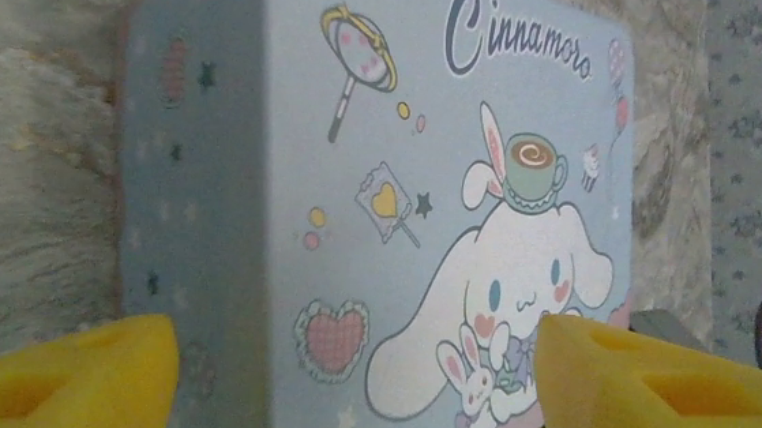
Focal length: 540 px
> gripper pushed 0.041 m where it points... still short of the tin seen at (382,158)? Write 1 for yes and 0 for no.
0
> Figure out if the end effector must move up or down in its own image frame to point at the tin seen at (382,158).
up
